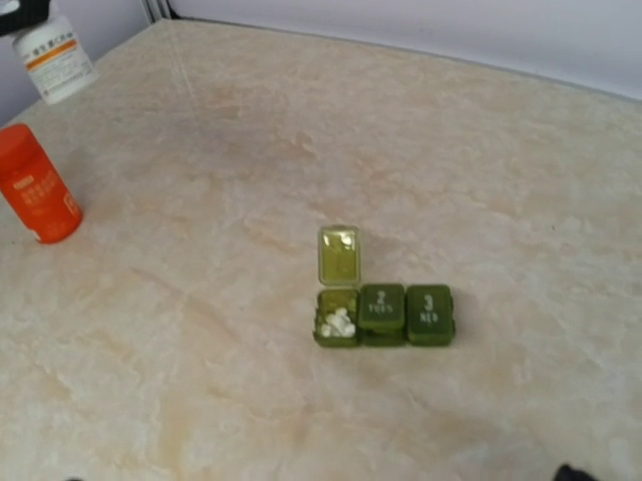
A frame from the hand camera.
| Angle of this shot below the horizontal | 46 deg |
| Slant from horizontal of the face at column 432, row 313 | 4 deg |
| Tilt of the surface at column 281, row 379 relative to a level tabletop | 0 deg |
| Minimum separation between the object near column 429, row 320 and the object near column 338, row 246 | 30 mm |
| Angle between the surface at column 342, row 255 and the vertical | 44 deg |
